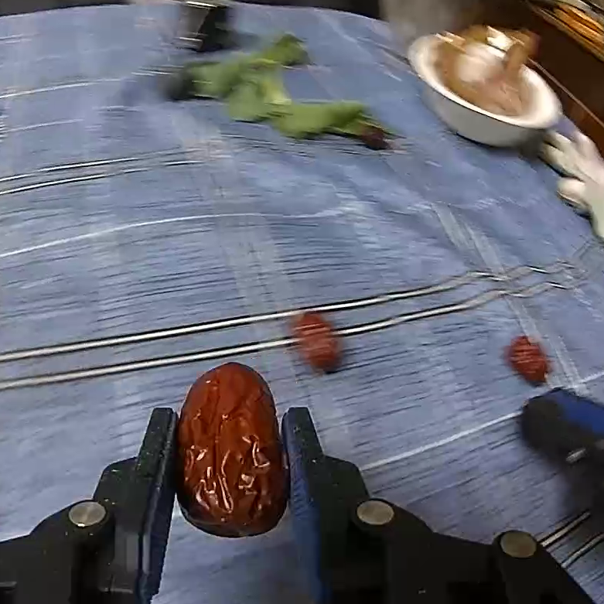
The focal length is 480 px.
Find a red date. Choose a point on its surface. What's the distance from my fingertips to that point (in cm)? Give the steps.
Where the fingertips would meet: at (230, 421), depth ≈ 13.1 cm
Red date: at (231, 461), depth ≈ 10.1 cm
Forward = object depth - fingertip depth = 10.1 - 13.1 = -3.0 cm
Right of the fingertips ≈ 0.0 cm
Down from the fingertips ≈ 0.1 cm
Total distance = sqrt(forward^2 + right^2 + down^2) = sqrt((-3.0)^2 + 0.0^2 + 0.1^2) = 3.0 cm
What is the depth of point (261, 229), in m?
0.28
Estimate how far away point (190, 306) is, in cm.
24.1
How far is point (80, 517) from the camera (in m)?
0.08
